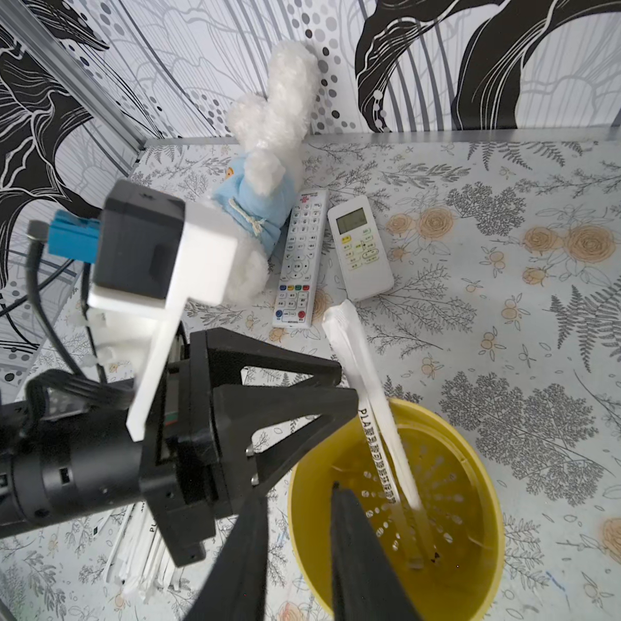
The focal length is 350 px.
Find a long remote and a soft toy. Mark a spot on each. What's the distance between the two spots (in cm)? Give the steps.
Long remote: at (306, 229), depth ~ 44.8 cm
Soft toy: at (268, 123), depth ~ 42.5 cm
Offset in the image plane ~ 12.4 cm
Depth offset = 44.8 - 42.5 = 2.3 cm
Straight-line distance = sqrt(offset in the image plane**2 + depth offset**2) = sqrt(12.4**2 + 2.3**2) = 12.6 cm
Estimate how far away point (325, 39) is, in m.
0.42
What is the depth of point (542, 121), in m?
0.41
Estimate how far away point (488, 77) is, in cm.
39.4
